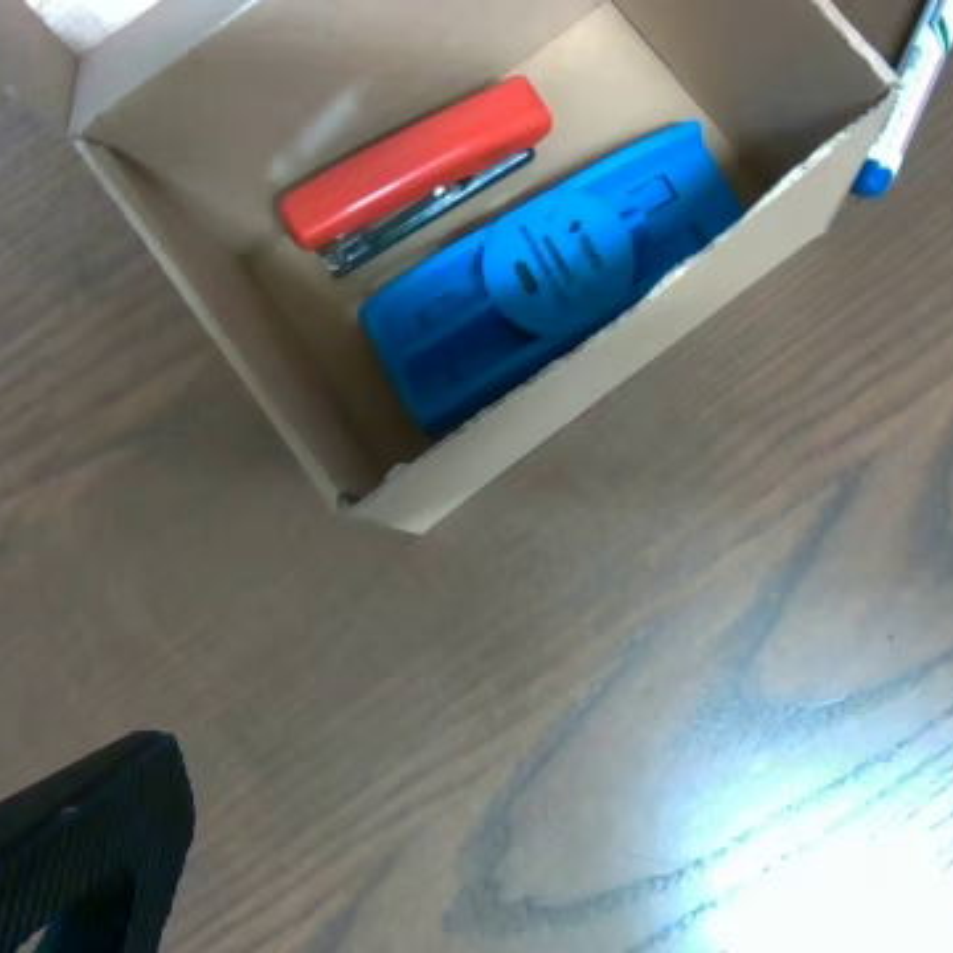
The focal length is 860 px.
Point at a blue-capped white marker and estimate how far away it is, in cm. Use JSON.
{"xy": [925, 64], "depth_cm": 31.9}
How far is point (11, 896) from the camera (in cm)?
6.8
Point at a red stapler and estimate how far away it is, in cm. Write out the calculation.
Position in the image: (419, 173)
Opposite edges: (299, 242), (543, 103)
Apparent span = sqrt((543 - 299)**2 + (242 - 103)**2) = 281 px
Real span ~ 10.1 cm
Depth = focal length * real span / apparent span = 860 * 10.1 / 281 = 30.9 cm
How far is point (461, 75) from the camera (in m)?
0.327
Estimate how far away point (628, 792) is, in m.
0.305
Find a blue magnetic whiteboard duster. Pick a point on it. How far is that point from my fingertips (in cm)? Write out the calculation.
Where the fingertips would meet: at (566, 783), depth ~ 9.5 cm
Blue magnetic whiteboard duster: at (512, 295), depth ~ 30.1 cm
Ahead = object depth - fingertip depth = 30.1 - 9.5 = 20.6 cm
Right of the fingertips ~ -2.1 cm
Down from the fingertips ~ -9.8 cm
Straight-line distance = sqrt(ahead**2 + right**2 + down**2) = sqrt(20.6**2 + (-2.1)**2 + (-9.8)**2) = 22.9 cm
